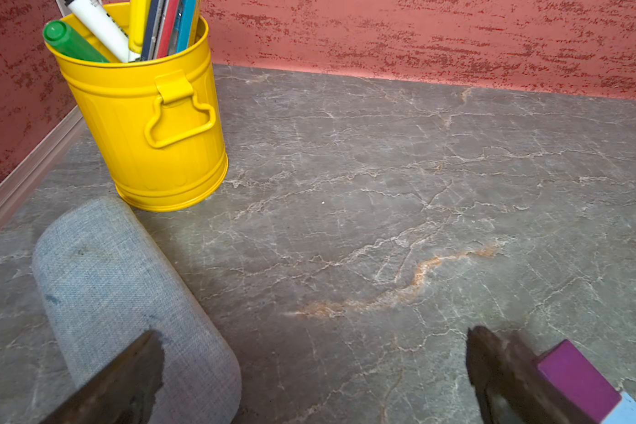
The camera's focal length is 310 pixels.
1. If you cut the picture in two and binned the half with the blue block at pixel x=629, y=423, which half, left or right, did you bin?
right
2. Does the left side of the frame lie nearer to the purple block at pixel x=562, y=364 than the right side does?
no
